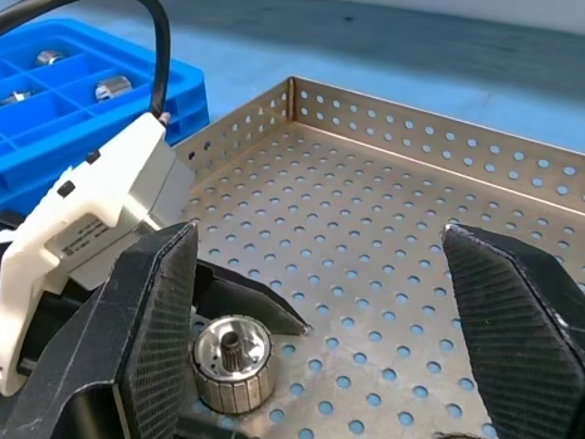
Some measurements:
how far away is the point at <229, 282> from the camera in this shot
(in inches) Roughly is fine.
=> 9 inches.
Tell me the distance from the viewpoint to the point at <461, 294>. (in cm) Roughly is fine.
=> 10 centimetres.
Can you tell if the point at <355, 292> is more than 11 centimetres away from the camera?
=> Yes.
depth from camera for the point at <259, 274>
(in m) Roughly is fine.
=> 0.27 metres.
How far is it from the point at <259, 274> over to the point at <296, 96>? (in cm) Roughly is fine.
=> 18 centimetres.
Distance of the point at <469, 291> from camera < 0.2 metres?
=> Yes.
